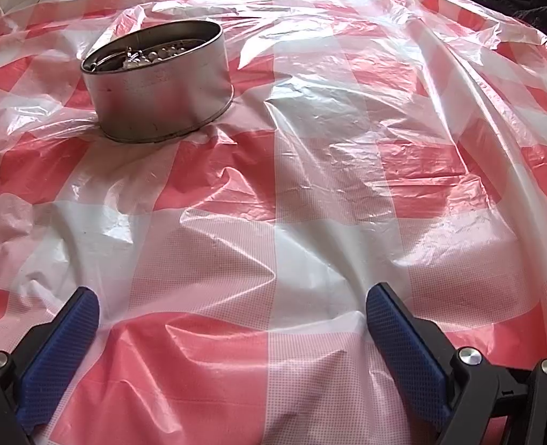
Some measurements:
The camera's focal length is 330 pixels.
**Question:** Give a pixel on the sheet, and its distance along the optical axis in mm.
**Answer:** (285, 188), 150 mm

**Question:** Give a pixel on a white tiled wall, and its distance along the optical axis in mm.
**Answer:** I don't see the white tiled wall anywhere in the frame.

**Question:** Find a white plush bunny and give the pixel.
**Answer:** This image doesn't seem to have a white plush bunny in it.

**Question:** Find the distance between the spot at (212, 0) and the camera. Give it in mm.
**Answer:** 371 mm

